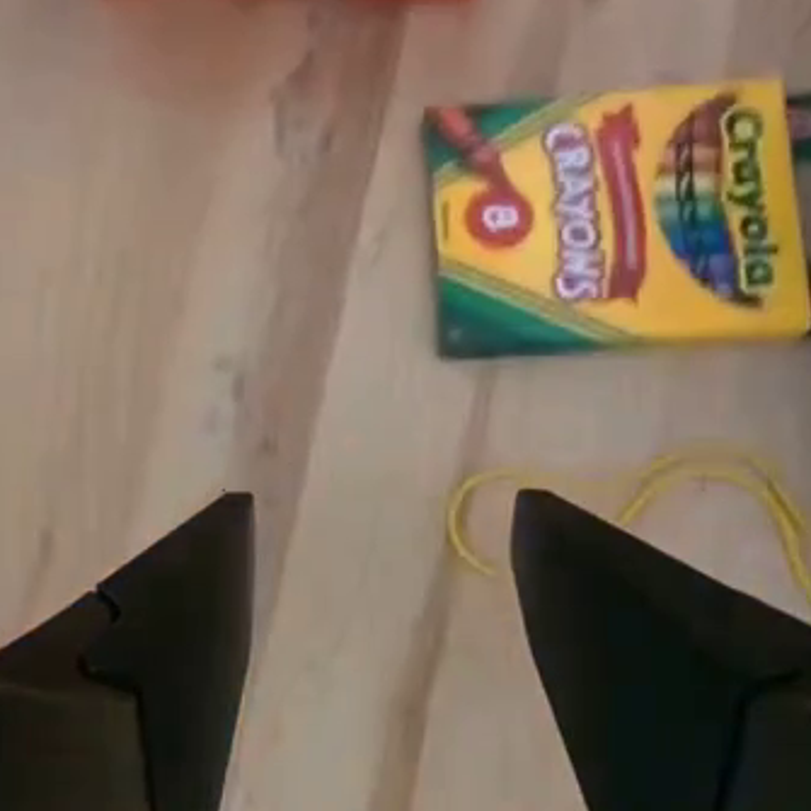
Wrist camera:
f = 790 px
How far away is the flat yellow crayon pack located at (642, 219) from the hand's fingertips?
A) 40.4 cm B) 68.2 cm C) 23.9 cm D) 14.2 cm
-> D
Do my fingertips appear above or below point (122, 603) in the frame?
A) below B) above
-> B
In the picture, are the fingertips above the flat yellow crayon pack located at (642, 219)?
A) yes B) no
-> B
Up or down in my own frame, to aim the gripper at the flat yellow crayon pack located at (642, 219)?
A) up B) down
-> A
